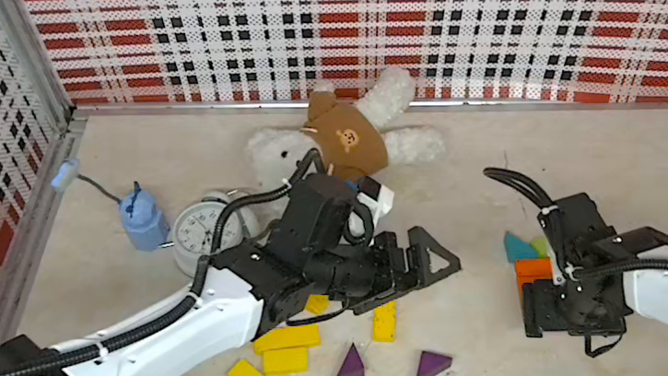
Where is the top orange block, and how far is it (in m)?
(524, 267), 1.014 m
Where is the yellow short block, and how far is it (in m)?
(277, 361), 0.915 m
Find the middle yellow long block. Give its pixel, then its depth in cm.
(289, 335), 94.8 cm
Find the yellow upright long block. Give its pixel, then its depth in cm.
(386, 317), 95.8 cm
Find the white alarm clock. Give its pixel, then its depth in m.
(193, 229), 1.027 m
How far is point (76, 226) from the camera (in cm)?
106.8
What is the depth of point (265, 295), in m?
0.596
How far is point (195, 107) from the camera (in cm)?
128.8
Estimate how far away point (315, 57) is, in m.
1.222
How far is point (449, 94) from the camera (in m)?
1.284
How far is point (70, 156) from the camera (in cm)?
119.4
